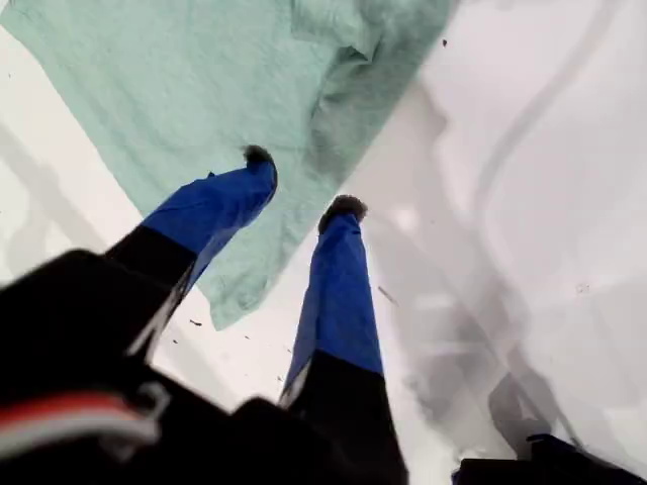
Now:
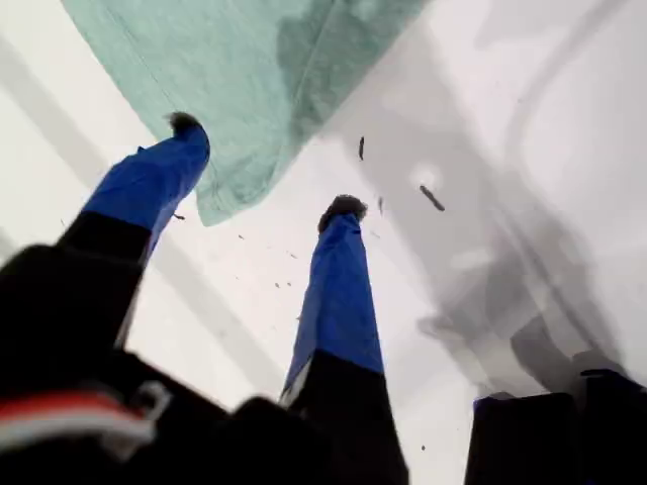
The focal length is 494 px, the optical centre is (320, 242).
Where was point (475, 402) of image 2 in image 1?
[452, 474]
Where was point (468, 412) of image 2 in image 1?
[445, 484]
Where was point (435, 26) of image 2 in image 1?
[376, 181]
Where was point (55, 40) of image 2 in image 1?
[106, 195]
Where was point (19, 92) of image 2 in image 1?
[74, 232]
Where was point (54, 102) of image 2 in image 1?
[101, 239]
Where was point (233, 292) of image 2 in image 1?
[240, 386]
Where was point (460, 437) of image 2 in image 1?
out of view
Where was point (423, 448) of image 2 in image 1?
out of view
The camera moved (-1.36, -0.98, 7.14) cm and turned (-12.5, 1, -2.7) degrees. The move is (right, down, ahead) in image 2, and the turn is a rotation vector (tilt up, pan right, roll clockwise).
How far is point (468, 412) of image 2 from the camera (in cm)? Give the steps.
In image 1: (445, 484)
Lens distortion: small
Without the rotation = (445, 484) rotated by (12.5, -1, 2.7) degrees = (418, 366)
Shift in x = 418 - 468 = -50 px
Pixels from centre = 418 - 320 = 98 px
Depth = (focal length · move right - pixels from centre · move ahead) / shift = (494 · (-1.36) - 98 · 7.14) / (-50) = (-671.84 - 699.72) / (-50) = -1371.56 / (-50) = 27.4 cm
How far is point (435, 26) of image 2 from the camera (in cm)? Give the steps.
In image 1: (376, 181)
Lens distortion: small
Without the rotation = (376, 181) rotated by (12.5, -1, 2.7) degrees = (376, 70)
Shift in x = 376 - 435 = -59 px
Pixels from centre = 376 - 320 = 56 px
Depth = (focal length · move right - pixels from centre · move ahead) / shift = (494 · (-1.36) - 56 · 7.14) / (-59) = (-671.84 - 399.84) / (-59) = -1071.68 / (-59) = 18.2 cm
